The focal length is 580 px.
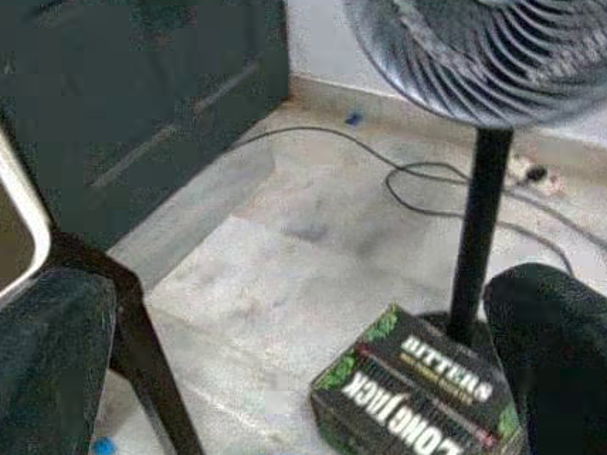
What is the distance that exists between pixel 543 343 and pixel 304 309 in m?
0.95

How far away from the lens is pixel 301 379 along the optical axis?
3.025ft

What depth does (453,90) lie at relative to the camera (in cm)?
46.8

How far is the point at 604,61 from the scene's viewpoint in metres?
0.41

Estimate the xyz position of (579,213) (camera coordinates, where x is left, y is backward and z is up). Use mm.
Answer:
(-526, -1135, 26)

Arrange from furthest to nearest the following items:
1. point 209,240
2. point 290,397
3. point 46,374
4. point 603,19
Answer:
1. point 209,240
2. point 290,397
3. point 603,19
4. point 46,374

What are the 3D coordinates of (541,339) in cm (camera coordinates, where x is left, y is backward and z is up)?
(-3.5, -8.6, -1.7)

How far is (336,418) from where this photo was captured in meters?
0.74

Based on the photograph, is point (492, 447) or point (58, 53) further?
point (58, 53)

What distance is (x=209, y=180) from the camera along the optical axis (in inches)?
51.56

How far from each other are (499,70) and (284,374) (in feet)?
2.06

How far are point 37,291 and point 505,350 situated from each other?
75 mm

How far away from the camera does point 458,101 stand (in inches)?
18.43

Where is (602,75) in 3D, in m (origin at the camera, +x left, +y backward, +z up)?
(-0.206, -0.415, 0.105)

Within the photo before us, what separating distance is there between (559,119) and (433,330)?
1.365 ft

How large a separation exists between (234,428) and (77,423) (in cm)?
84.3

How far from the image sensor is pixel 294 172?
4.285 feet

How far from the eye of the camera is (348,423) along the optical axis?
0.73m

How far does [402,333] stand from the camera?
2.601ft

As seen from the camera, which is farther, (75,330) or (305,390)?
(305,390)

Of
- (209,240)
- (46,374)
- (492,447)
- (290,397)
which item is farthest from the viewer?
(209,240)

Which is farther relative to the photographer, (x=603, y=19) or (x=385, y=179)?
(x=385, y=179)

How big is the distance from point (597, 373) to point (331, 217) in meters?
1.12
